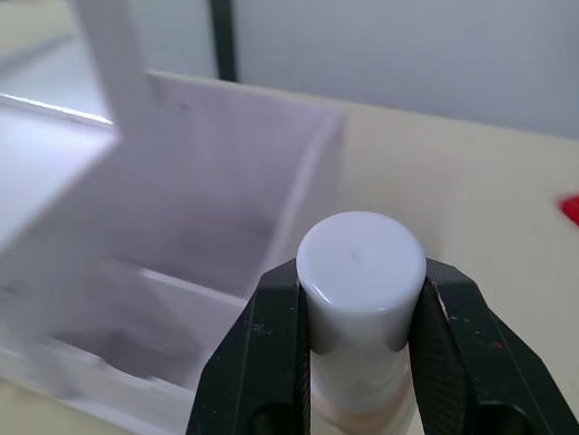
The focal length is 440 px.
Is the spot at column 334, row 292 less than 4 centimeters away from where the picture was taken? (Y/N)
N
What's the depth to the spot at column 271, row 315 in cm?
around 7.1 centimeters
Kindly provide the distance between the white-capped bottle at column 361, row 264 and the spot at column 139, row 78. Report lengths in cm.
around 22.2 centimeters
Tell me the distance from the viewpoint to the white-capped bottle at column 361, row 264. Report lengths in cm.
around 8.2 centimeters
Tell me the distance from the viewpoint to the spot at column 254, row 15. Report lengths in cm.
around 82.5 centimeters
